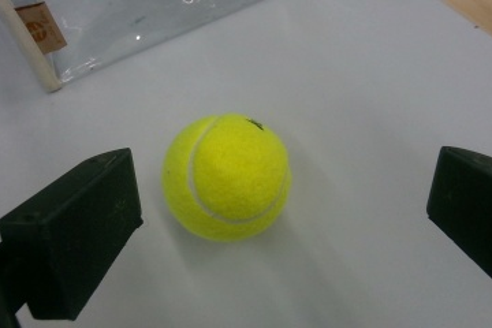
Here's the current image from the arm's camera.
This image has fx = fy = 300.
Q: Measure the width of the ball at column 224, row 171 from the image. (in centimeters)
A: Probably around 6.1 cm.
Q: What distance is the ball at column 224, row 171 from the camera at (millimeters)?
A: 127 mm or so.
